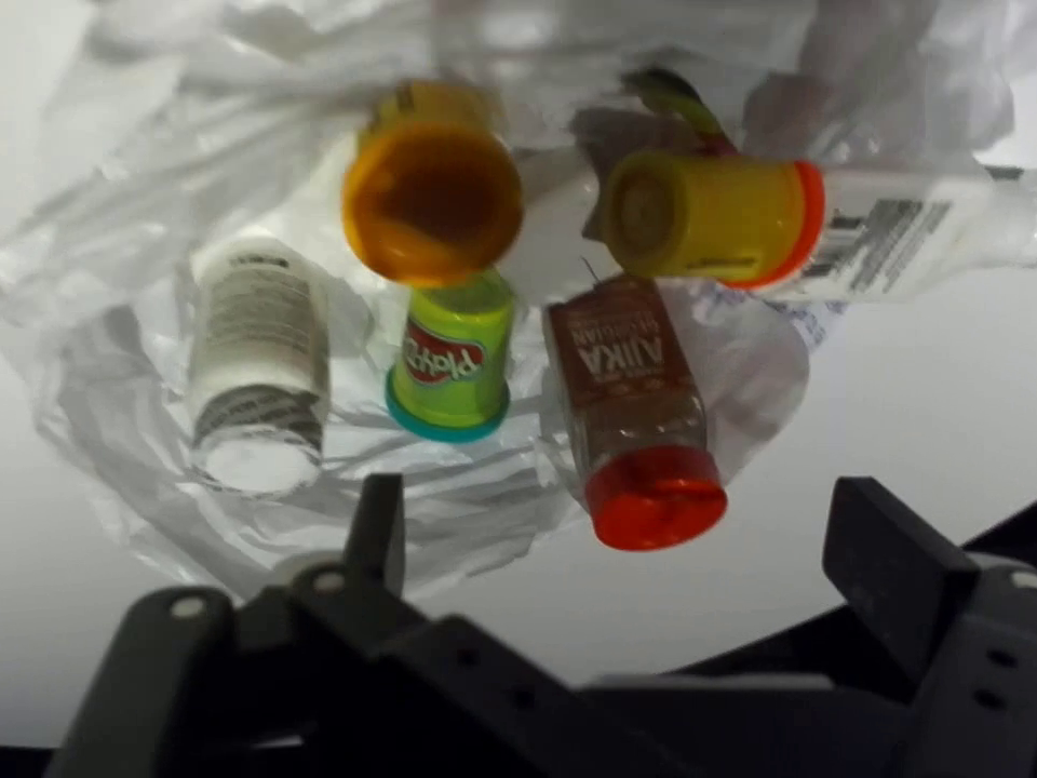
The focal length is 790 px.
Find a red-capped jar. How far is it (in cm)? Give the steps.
Pixel: (635, 412)
Edges: (598, 284), (669, 546)
Span in the image = √((669 − 598)² + (546 − 284)²) = 271 px
Physical span ≈ 9.5 cm
Depth = focal length × physical span / span in the image = 790 × 9.5 / 271 = 27.7 cm
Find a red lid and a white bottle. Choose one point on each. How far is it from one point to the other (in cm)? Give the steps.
Red lid: pixel (655, 495), depth ≈ 24.7 cm
White bottle: pixel (261, 363), depth ≈ 24.5 cm
Gap in the image plane ≈ 12.9 cm
Depth gap = 24.7 − 24.5 = 0.2 cm
Straight-line distance = √(gap in the image plane² + depth gap²) = √(12.9² + 0.2²) = 12.9 cm
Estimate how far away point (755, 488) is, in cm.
46.9
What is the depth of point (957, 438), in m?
0.448
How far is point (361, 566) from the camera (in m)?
0.123
